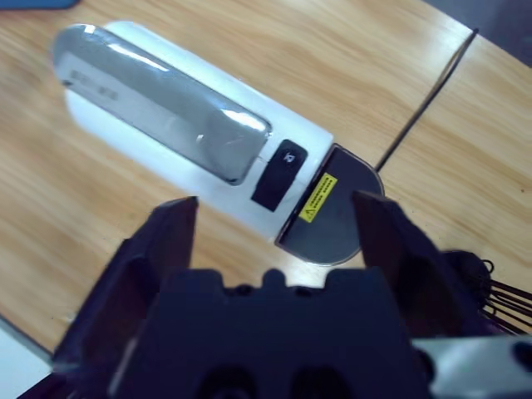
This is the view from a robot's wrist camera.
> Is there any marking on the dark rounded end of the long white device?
Yes, it has a yellow sticker with a warning triangle and small dark print.
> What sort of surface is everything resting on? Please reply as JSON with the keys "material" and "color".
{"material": "wood or wood-look", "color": "light brown"}
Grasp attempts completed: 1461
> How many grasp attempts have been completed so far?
1461 grasp attempts
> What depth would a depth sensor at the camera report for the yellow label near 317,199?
The yellow label near 317,199 sits about 21.9 cm away.
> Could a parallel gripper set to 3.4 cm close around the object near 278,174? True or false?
true
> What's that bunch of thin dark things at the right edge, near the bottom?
Dark wires or cables
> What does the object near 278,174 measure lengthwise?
Roughly 4.7 cm.
